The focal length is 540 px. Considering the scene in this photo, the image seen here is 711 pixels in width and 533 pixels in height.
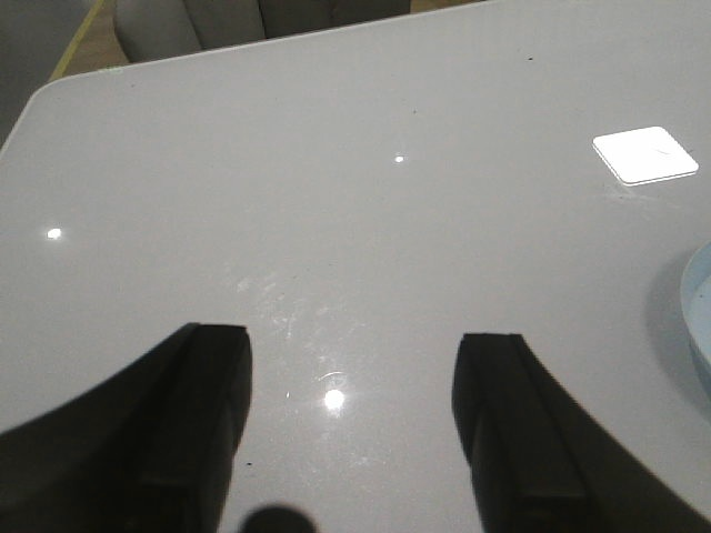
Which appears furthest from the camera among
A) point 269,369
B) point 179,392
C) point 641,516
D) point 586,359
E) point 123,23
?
point 123,23

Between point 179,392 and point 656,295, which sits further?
point 656,295

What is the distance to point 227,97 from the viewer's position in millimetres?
662

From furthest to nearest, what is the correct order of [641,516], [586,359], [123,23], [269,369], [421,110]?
1. [123,23]
2. [421,110]
3. [269,369]
4. [586,359]
5. [641,516]

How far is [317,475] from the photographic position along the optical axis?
12.59 inches

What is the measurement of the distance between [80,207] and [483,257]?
389 millimetres

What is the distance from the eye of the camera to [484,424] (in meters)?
0.090

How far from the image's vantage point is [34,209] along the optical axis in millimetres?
544

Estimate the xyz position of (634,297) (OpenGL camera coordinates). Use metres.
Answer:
(0.193, -0.038, -0.381)

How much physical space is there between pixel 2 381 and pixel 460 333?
330 mm

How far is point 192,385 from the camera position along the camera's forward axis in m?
0.094

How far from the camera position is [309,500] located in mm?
311

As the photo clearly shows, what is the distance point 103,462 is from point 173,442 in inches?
0.47

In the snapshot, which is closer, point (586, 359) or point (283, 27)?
point (586, 359)

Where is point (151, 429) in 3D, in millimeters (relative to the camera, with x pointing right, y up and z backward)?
(-31, -29, -84)

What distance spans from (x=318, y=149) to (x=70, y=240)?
0.248m

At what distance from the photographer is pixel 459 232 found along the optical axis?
1.470ft

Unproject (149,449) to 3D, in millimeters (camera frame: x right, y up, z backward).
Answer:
(-31, -31, -81)

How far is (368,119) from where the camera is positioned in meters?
0.588

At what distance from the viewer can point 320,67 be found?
0.689 metres

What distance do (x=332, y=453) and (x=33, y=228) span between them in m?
0.377

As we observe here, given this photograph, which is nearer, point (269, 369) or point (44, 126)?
point (269, 369)

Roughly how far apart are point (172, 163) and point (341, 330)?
0.294m
